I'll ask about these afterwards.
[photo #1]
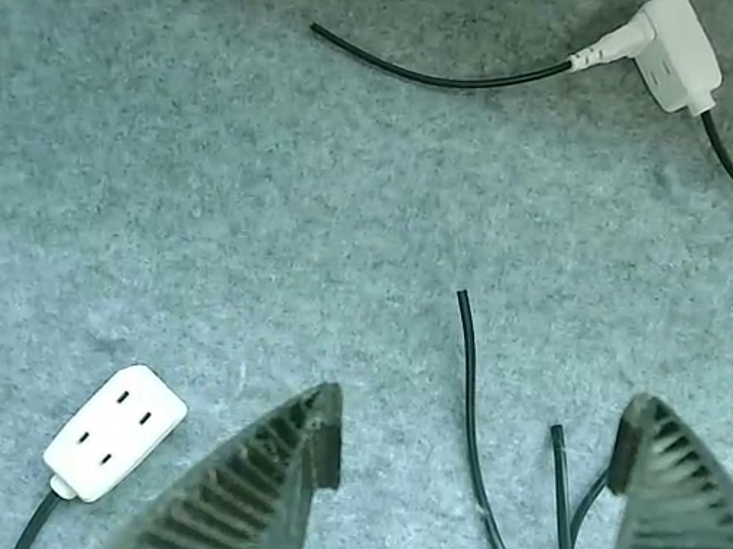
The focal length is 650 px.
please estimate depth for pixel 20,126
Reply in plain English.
Its depth is about 29.2 cm.
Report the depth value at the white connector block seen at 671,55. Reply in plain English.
That's 29.7 cm.
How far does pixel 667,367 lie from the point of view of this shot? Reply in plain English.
Roughly 29.7 cm from the viewpoint.
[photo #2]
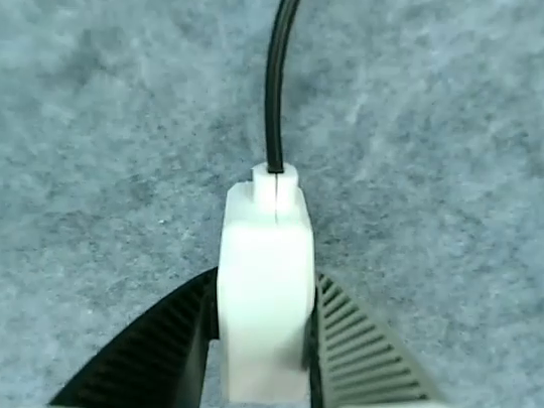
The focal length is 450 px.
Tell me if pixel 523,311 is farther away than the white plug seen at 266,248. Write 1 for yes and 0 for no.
1
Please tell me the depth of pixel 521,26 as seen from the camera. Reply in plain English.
About 9.2 cm from the camera.
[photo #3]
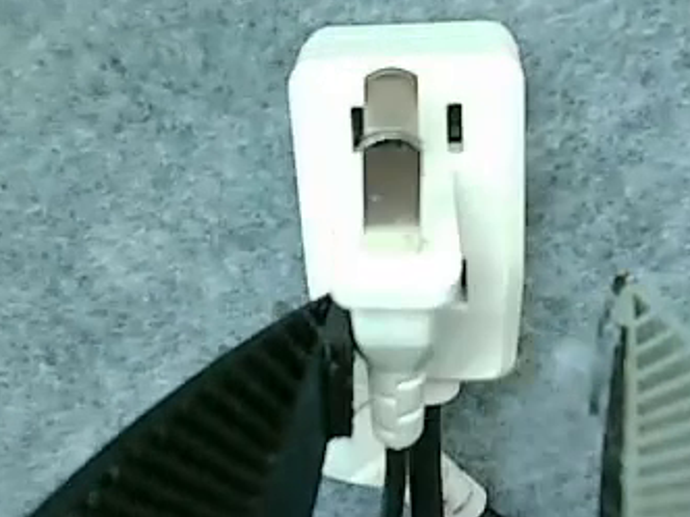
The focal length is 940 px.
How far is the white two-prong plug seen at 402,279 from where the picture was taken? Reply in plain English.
I'd estimate 10.5 cm.
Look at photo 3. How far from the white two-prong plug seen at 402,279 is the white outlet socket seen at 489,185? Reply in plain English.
About 2.1 cm.
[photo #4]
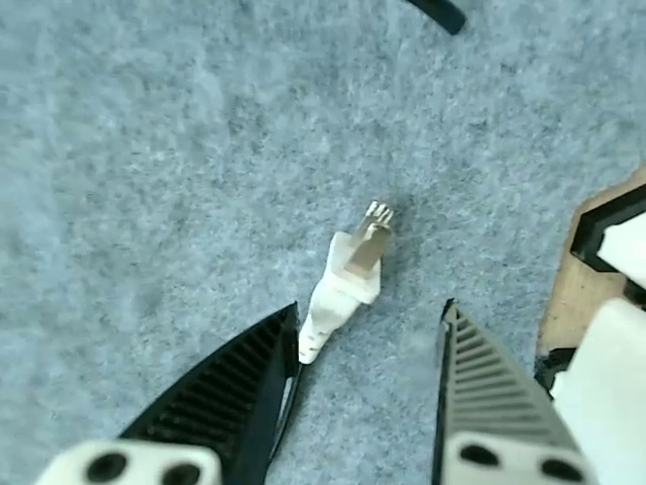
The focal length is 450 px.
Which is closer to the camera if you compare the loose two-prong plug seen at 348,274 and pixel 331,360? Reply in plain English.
The loose two-prong plug seen at 348,274 is in front.
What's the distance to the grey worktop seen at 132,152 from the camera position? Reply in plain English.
11.5 cm, roughly.
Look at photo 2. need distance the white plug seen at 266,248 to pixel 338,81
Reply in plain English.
Looks like 3.8 cm.
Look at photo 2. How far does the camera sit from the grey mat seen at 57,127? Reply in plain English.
It's about 10.1 cm away.
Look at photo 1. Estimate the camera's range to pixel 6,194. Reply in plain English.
It's roughly 28.7 cm from the lens.
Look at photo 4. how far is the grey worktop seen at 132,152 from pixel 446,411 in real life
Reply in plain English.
About 9.4 cm, straight-line.
